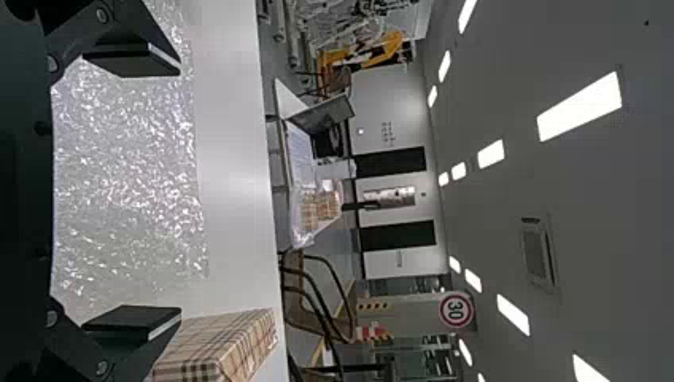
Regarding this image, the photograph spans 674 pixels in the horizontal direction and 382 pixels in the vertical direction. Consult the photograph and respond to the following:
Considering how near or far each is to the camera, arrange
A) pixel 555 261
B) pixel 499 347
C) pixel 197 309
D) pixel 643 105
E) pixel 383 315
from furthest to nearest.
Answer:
pixel 383 315 > pixel 499 347 > pixel 555 261 > pixel 643 105 > pixel 197 309

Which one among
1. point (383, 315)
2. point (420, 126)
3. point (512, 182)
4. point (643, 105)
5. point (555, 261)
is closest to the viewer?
point (643, 105)

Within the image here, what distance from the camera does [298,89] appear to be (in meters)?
4.666

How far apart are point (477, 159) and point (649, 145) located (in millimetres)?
4011

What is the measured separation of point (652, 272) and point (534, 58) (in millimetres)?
2342

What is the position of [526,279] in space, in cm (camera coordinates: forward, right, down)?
(449.0, 241.4, 117.7)

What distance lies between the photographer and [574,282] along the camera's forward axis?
131.09 inches

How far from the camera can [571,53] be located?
2.944 meters

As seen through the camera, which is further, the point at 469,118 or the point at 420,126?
the point at 420,126

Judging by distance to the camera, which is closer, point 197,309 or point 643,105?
point 197,309

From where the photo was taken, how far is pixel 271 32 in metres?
3.788

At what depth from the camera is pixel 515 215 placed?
469.1cm

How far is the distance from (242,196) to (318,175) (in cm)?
113.5

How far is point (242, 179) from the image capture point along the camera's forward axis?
0.550m

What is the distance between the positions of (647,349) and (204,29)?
11.103 ft

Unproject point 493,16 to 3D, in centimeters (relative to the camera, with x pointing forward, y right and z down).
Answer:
(464.0, 204.6, -234.0)

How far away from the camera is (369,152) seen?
10559 mm

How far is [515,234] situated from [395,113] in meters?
6.389

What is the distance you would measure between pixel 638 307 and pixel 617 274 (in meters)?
0.267

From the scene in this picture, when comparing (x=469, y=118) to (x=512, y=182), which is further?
(x=469, y=118)

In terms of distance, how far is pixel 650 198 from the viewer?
2.247 m

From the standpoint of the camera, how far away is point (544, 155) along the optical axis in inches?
143.77

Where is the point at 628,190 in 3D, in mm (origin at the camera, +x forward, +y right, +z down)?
(2437, 2039, 6)
